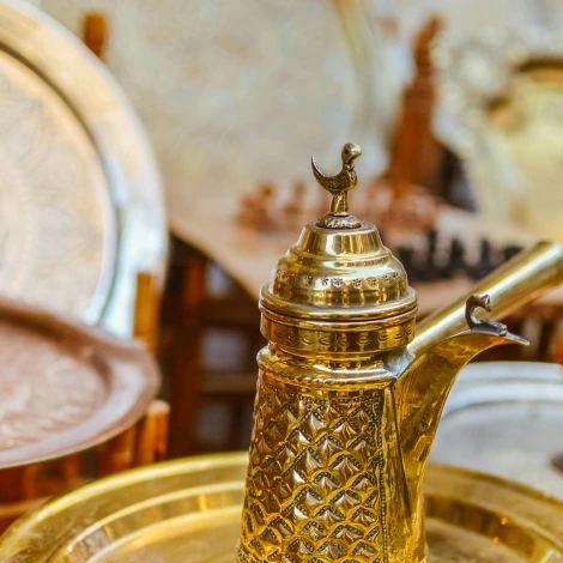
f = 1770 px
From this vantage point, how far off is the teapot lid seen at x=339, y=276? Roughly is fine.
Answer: around 81cm
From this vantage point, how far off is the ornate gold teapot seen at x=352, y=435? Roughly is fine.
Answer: around 83cm
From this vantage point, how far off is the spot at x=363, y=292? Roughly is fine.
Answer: around 81cm
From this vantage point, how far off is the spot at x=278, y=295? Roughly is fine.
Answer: around 83cm
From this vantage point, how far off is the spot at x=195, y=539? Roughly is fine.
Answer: around 98cm
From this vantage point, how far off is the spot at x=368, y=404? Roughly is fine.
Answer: around 83cm
